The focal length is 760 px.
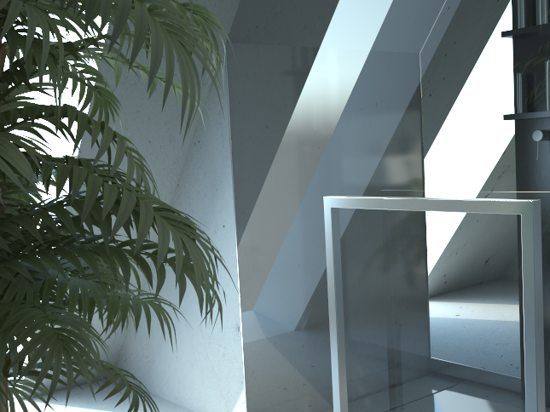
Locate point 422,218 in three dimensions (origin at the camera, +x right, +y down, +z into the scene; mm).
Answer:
(381, 32, 1963)

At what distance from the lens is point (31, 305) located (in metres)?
1.01

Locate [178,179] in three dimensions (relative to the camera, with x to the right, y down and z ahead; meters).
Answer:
(-0.36, -0.10, 2.85)

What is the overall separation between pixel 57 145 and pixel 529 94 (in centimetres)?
161

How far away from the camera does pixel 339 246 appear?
206cm

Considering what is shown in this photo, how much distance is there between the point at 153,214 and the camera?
930 millimetres

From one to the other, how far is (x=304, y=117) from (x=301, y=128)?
0.12ft

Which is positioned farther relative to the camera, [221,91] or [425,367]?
[221,91]

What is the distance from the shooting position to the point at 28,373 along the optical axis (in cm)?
117

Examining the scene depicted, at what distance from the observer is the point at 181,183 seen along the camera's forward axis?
2.84 metres

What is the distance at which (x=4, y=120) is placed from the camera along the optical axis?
1.15 meters

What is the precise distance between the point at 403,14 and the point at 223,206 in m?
0.99

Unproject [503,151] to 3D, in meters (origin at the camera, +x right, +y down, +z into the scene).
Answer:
(0.53, -0.12, 1.76)

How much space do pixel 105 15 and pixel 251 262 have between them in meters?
1.71

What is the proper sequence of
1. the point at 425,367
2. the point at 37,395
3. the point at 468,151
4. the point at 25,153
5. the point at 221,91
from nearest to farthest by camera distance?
the point at 25,153 → the point at 37,395 → the point at 468,151 → the point at 425,367 → the point at 221,91

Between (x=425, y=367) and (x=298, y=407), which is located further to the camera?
(x=298, y=407)

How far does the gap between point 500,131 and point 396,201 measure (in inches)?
11.4

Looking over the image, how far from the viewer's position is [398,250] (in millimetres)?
2036

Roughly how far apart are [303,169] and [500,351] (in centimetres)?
81

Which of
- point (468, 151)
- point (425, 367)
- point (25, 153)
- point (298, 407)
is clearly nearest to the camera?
point (25, 153)

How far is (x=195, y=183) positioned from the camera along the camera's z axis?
2765mm

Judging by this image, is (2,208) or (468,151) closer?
(2,208)

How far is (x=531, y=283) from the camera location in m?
1.59
